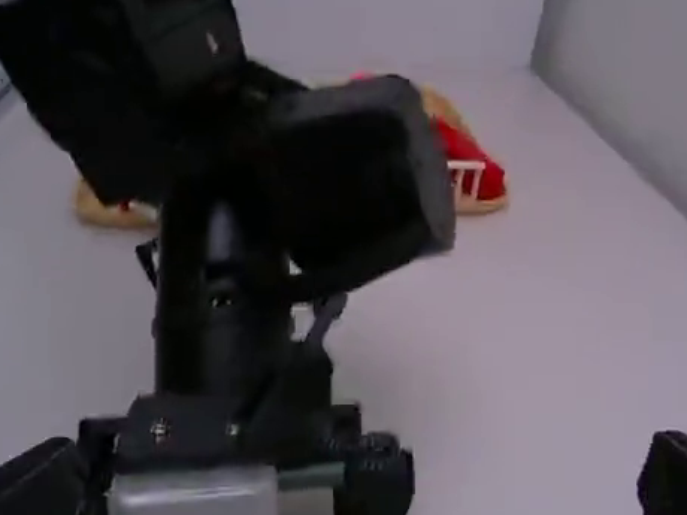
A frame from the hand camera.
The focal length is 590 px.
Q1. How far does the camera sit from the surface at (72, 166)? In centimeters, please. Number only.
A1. 54.6

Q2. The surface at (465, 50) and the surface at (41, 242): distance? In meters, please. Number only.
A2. 0.625

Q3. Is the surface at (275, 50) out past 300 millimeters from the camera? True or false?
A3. true

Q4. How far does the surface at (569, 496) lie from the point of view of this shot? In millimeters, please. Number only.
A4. 302

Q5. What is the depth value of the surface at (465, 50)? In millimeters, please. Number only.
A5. 832

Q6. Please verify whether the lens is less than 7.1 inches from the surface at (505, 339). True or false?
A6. false

